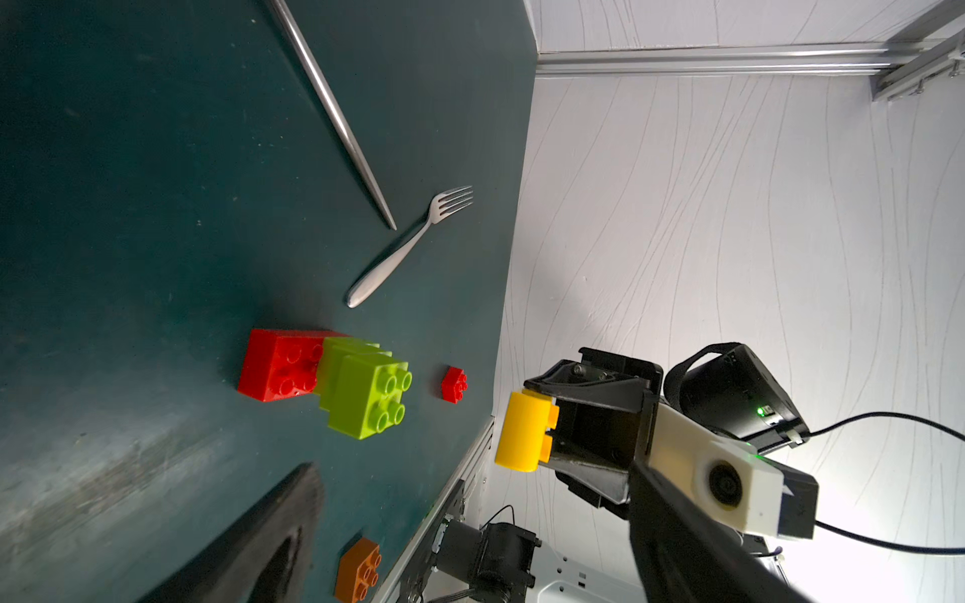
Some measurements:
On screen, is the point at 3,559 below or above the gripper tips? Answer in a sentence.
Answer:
In the shot, the point at 3,559 is below the gripper tips.
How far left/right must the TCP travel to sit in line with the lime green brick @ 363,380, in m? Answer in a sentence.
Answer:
Measured left/right from the fingertips, the lime green brick @ 363,380 sits 0.053 m to the left.
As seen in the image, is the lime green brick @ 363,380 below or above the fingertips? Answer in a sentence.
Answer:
The lime green brick @ 363,380 appears above the fingertips in the image.
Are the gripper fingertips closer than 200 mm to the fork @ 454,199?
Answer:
No.
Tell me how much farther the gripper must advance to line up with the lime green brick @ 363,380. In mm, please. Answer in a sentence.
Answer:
For the fingertips to be even with the lime green brick @ 363,380, the arm must advance 62 mm.
